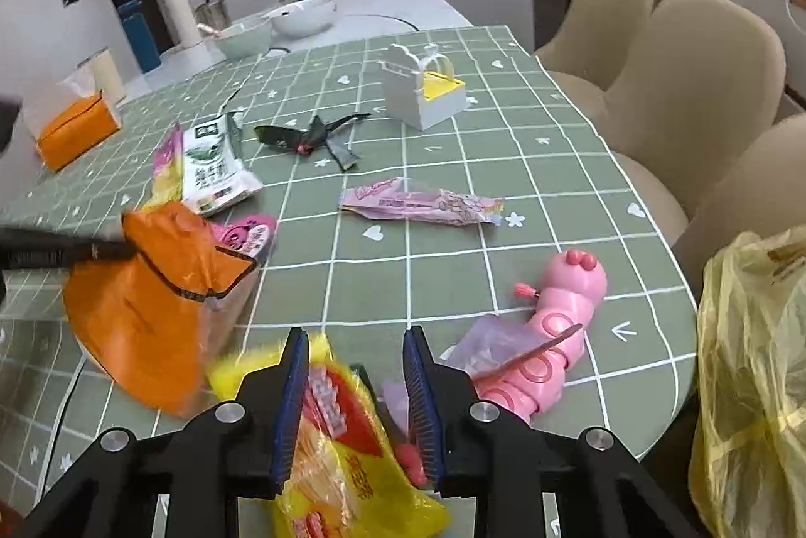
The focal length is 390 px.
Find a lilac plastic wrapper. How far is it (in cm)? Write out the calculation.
Location: (393, 198)
Opposite edges: (341, 194), (503, 207)
Size in pixels = sqrt((503 - 341)^2 + (207 - 194)^2) = 163 px
Real size: about 11.7 cm
Depth = focal length * real size / size in pixels = 390 * 11.7 / 163 = 28.0 cm
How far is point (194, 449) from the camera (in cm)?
6.5
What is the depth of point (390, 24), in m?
0.66
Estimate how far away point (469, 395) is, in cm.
8.6
